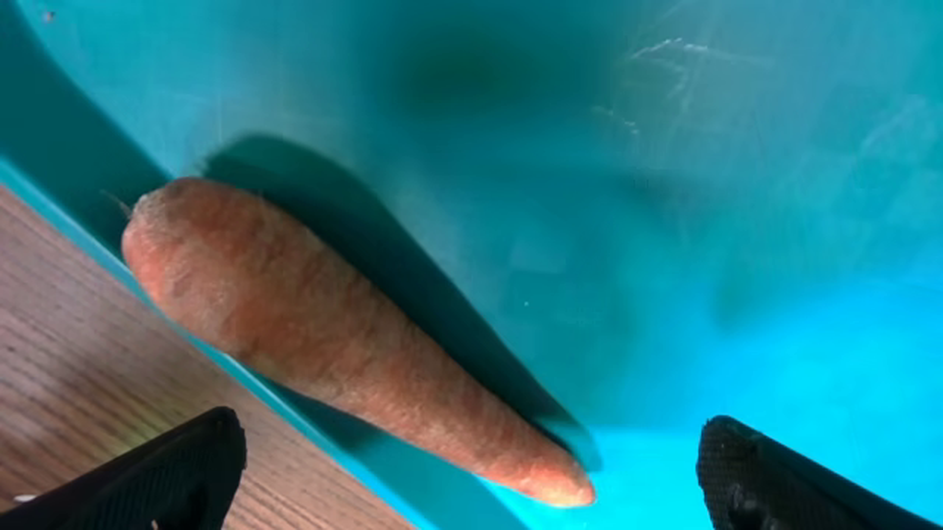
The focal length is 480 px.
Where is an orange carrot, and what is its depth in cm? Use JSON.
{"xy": [246, 280], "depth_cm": 8.4}
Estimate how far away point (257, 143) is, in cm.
9.9
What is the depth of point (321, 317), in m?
0.091
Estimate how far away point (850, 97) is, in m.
0.093
